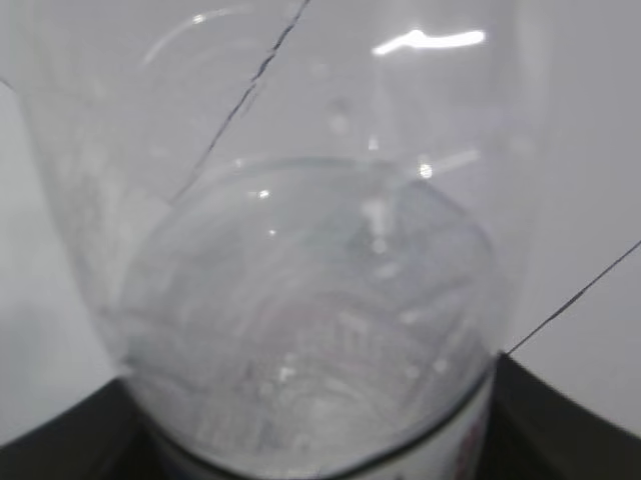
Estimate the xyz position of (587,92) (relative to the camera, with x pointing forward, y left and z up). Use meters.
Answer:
(0.443, -0.237, 0.116)

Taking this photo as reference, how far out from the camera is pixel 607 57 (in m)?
0.434

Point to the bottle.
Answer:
(311, 330)

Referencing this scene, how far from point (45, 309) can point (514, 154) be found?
1.353 feet

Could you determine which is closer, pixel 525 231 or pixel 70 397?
pixel 70 397

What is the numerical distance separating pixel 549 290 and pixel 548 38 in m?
0.250

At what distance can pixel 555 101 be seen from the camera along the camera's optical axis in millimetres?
449

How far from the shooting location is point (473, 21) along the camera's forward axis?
1.426ft

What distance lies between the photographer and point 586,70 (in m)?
0.438

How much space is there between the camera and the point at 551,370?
0.549 m

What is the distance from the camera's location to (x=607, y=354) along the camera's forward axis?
53.0 cm

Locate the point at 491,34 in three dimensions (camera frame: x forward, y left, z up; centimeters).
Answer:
(43.6, -14.8, 16.5)

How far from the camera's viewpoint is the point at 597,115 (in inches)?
17.64

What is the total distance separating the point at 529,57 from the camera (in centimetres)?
43.9

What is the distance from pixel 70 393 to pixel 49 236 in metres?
0.139

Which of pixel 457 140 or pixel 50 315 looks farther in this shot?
pixel 457 140

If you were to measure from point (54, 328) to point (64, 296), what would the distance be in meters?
0.030

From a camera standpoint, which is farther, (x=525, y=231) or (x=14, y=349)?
(x=525, y=231)
